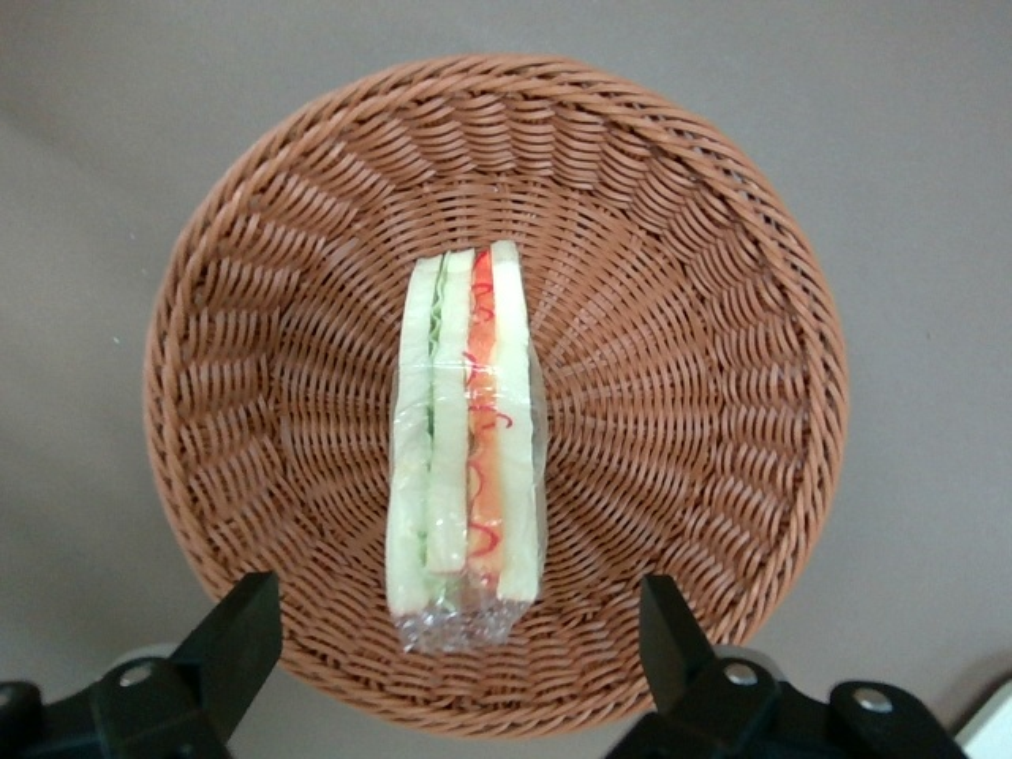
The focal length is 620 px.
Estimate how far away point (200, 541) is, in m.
0.267
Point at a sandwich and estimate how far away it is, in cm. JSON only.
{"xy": [468, 435], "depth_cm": 21.2}
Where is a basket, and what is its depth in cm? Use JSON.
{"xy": [694, 394], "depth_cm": 29.0}
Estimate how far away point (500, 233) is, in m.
0.281
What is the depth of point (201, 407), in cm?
27.2
